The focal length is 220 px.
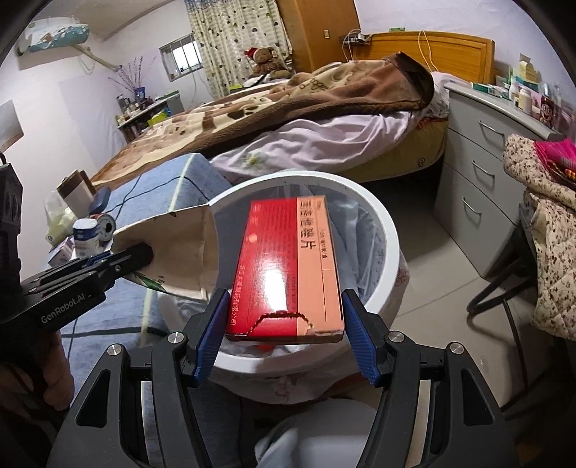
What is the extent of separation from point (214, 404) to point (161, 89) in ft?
10.051

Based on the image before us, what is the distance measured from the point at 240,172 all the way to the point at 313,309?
1.712 feet

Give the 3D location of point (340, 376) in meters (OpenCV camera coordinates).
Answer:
(0.053, 0.126, 0.170)

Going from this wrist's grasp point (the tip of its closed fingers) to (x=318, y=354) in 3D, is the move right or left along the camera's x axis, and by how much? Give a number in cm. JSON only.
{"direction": "right", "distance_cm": 2.2}

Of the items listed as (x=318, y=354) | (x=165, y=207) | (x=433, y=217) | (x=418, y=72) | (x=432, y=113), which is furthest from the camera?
(x=433, y=217)

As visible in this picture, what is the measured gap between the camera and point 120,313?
0.190 meters

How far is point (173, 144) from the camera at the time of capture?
0.808 m

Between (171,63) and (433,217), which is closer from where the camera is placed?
(433,217)

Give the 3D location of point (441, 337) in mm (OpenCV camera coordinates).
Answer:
(484, 299, 493)

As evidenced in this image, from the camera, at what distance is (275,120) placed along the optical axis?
22.63 inches

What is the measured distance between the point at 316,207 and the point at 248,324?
3.70 inches

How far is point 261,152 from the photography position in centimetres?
56.9

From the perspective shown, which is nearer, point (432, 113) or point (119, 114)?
point (432, 113)

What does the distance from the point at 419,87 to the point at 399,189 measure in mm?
550

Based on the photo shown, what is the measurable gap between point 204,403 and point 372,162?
0.683m

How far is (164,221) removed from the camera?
15.0cm

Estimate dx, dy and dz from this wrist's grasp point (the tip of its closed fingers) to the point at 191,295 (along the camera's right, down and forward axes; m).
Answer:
(-0.071, 0.007, 0.028)

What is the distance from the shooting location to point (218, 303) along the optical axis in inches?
3.94

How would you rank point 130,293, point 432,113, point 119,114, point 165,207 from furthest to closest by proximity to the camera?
point 119,114 > point 432,113 > point 165,207 > point 130,293

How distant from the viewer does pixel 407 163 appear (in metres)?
0.638

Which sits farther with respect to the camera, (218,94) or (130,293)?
(218,94)

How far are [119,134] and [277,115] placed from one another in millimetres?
2390

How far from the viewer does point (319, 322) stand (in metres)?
0.098

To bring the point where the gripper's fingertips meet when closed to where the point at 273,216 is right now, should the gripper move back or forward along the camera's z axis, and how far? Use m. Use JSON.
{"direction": "forward", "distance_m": 0.026}

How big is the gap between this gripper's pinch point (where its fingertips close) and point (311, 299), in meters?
0.027

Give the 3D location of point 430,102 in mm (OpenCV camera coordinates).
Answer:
(475, -438, 489)

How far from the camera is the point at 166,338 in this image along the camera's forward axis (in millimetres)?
71
